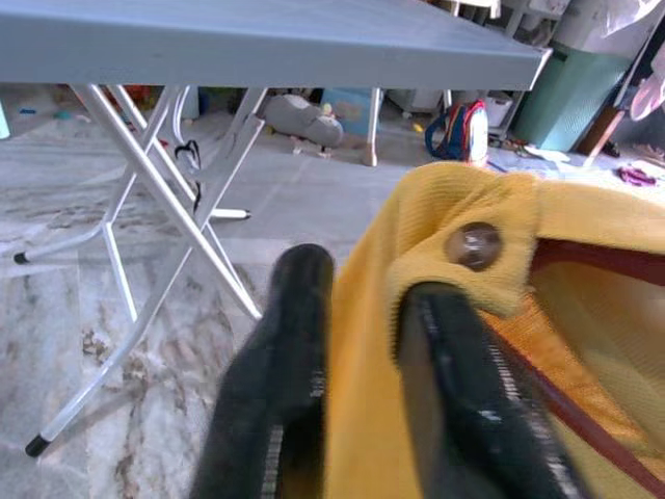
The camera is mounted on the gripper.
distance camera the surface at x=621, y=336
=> About 10 cm
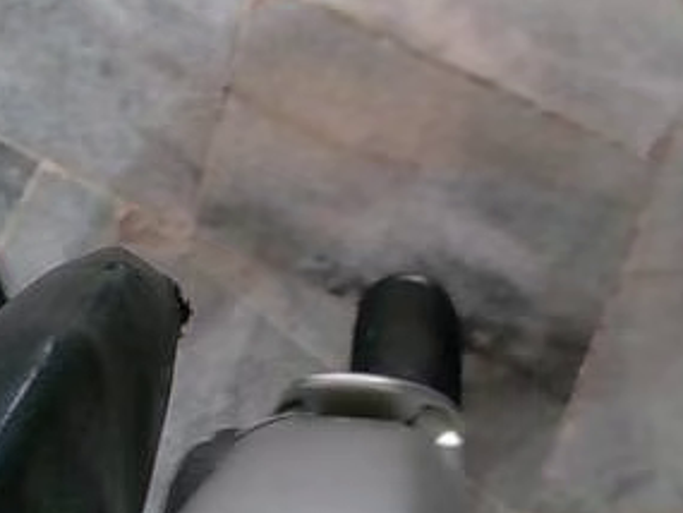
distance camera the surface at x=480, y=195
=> About 62 cm
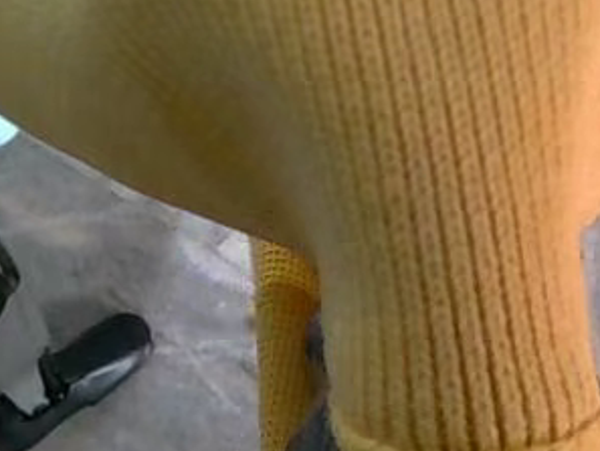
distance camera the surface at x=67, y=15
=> About 8 cm
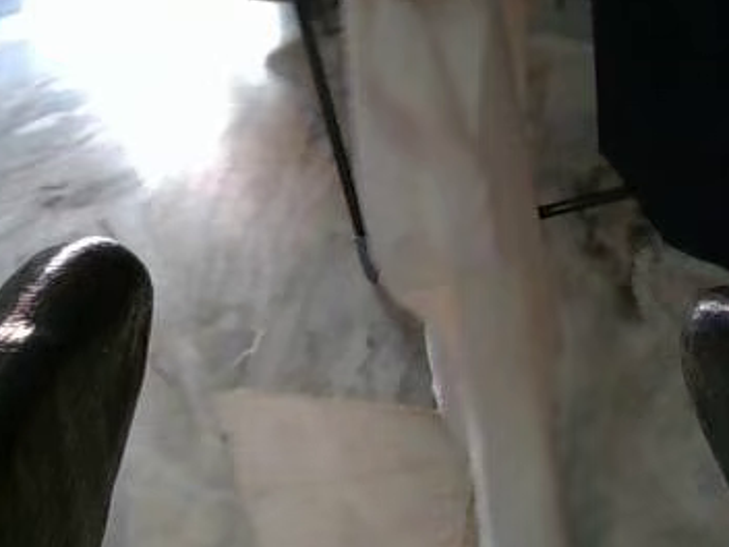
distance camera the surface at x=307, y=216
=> About 127 cm
